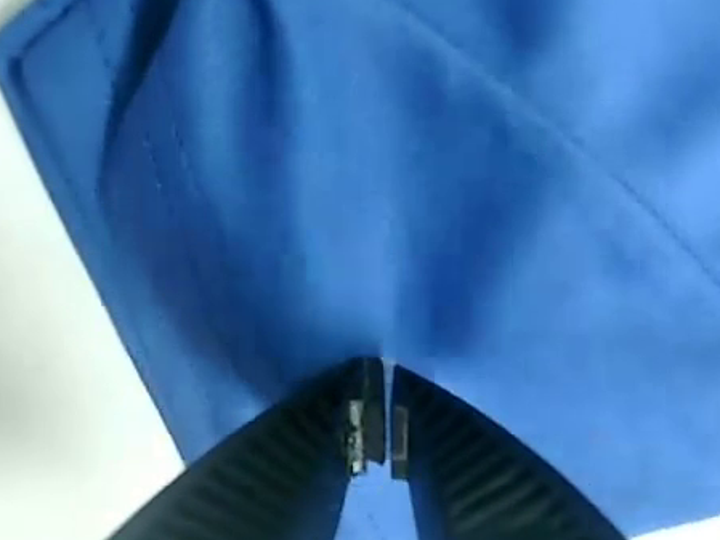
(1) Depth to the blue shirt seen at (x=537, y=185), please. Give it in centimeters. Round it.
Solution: about 12 cm
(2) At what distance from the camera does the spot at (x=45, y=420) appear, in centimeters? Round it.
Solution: about 13 cm
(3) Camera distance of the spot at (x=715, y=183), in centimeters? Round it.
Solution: about 12 cm
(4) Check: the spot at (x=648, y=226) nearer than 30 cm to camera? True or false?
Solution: true
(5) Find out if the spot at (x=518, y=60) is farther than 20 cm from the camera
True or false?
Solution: false
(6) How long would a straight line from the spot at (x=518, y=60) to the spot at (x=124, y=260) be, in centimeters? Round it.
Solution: about 7 cm
